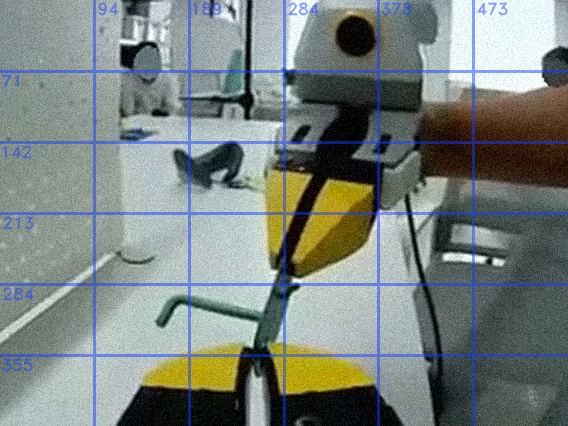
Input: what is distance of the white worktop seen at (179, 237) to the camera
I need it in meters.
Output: 0.68
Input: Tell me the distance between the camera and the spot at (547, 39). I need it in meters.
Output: 4.60
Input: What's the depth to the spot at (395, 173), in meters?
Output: 0.19
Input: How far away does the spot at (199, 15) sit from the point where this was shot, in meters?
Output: 5.14
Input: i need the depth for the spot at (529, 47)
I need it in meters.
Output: 4.68
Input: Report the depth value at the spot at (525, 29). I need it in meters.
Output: 4.64
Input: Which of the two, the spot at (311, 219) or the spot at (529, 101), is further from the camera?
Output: spot at (529, 101)
